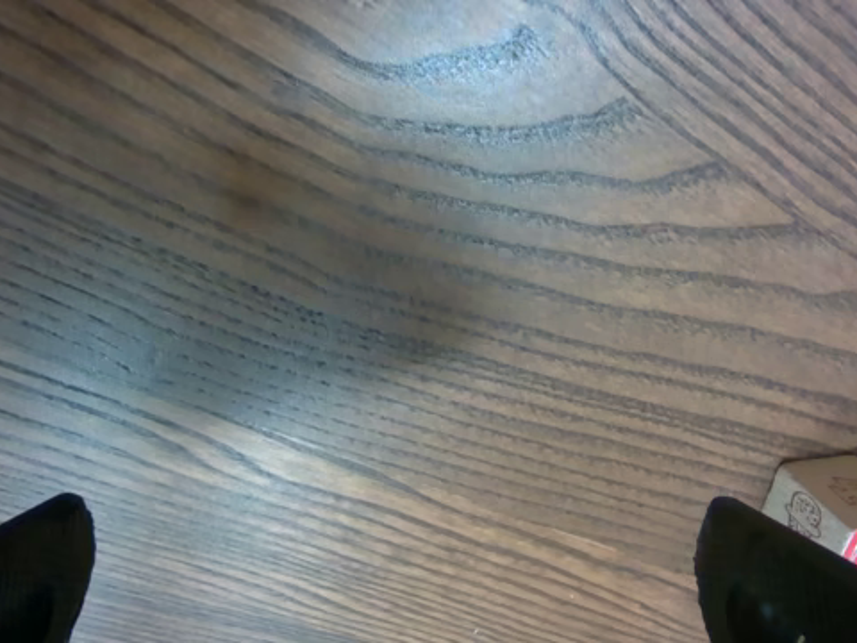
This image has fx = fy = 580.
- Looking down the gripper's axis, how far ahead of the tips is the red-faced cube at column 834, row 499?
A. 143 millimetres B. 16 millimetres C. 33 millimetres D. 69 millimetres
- D.
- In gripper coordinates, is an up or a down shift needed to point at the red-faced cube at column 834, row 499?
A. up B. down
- B.
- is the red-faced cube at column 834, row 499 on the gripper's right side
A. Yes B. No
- A.
